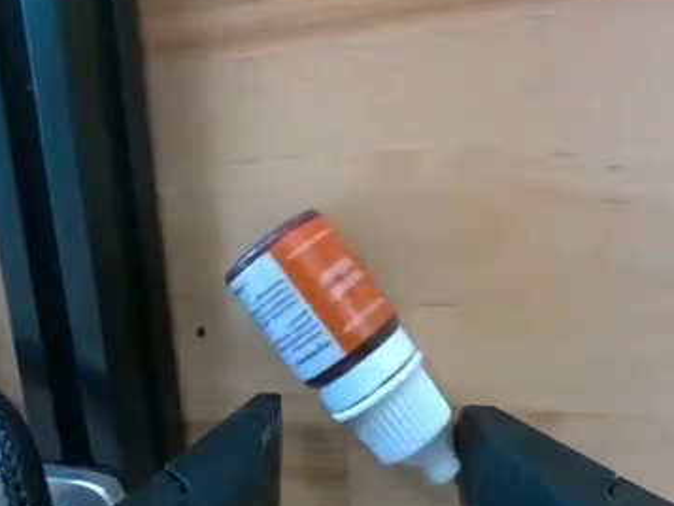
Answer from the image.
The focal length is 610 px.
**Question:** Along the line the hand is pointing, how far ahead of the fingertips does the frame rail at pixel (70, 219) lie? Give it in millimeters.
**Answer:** 8 millimeters

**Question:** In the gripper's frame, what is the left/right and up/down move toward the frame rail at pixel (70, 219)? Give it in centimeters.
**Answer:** 5.3 centimeters left; 3.5 centimeters up

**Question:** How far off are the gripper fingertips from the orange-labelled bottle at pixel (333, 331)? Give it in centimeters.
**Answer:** 2.5 centimeters

